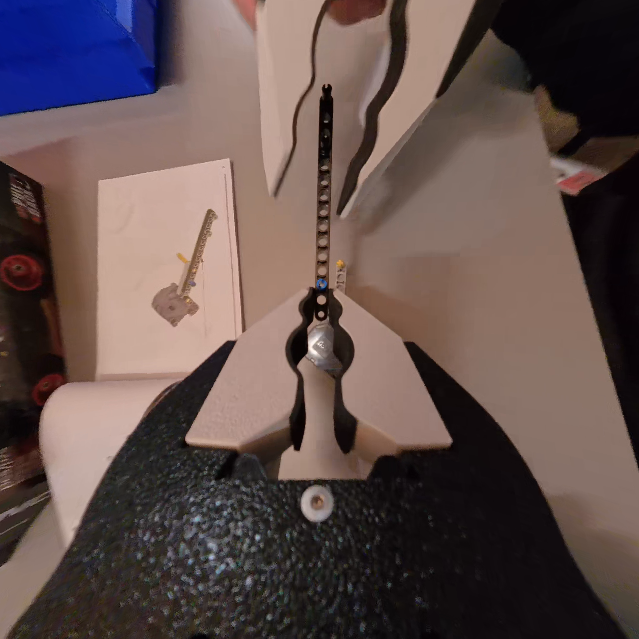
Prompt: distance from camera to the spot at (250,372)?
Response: about 83 mm

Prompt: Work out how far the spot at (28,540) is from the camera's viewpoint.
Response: about 214 mm

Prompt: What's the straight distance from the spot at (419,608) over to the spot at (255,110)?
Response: about 325 mm

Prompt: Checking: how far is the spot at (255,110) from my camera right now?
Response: about 250 mm

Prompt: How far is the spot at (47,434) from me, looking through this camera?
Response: about 181 mm

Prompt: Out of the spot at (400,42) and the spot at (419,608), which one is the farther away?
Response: the spot at (400,42)

